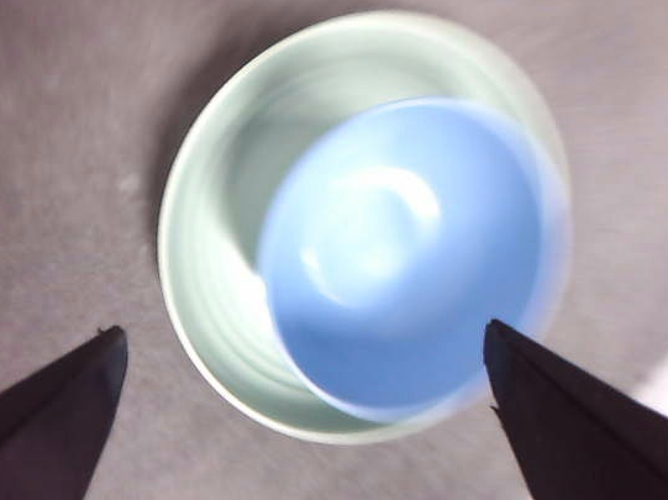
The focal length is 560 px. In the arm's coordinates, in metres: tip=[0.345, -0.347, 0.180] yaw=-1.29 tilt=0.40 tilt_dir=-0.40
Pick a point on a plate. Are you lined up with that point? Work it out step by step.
Plate: at (217, 196)
Spot straight below the gripper: (231, 250)
Offset right in the image: about -0.006 m
Offset up in the image: about 0.026 m
Image right, in the arm's axes = (cos(yaw), sin(yaw)) = (cos(-1.29), sin(-1.29)) = (0.277, -0.961)
Image up, in the arm's axes = (-sin(yaw), cos(yaw)) = (0.961, 0.277)
Move = offset right * image right + offset up * image up = -0.006 * (0.277, -0.961) + 0.026 * (0.961, 0.277) = (0.023, 0.013) m
New position = tip + move = (0.345, -0.347) + (0.023, 0.013) = (0.368, -0.334) m
Distance to move = sqrt(0.023^2 + 0.013^2) = 0.026 m
Lined up (within 0.02 m)? 0.026 >= 0.02, so no
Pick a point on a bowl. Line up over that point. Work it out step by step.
Bowl: at (399, 252)
Spot straight below the gripper: (231, 250)
Offset right in the image: about 0.088 m
Offset up in the image: about -0.005 m
Image right, in the arm's axes = (cos(yaw), sin(yaw)) = (cos(-1.29), sin(-1.29)) = (0.277, -0.961)
Image up, in the arm's axes = (-sin(yaw), cos(yaw)) = (0.961, 0.277)
Move = offset right * image right + offset up * image up = 0.088 * (0.277, -0.961) + (-0.005) * (0.961, 0.277) = (0.020, -0.086) m
New position = tip + move = (0.345, -0.347) + (0.020, -0.086) = (0.365, -0.433) m
Distance to move = sqrt(0.020^2 + (-0.086)^2) = 0.088 m
Already lined up (within 0.02 m)? 0.088 >= 0.02, so no
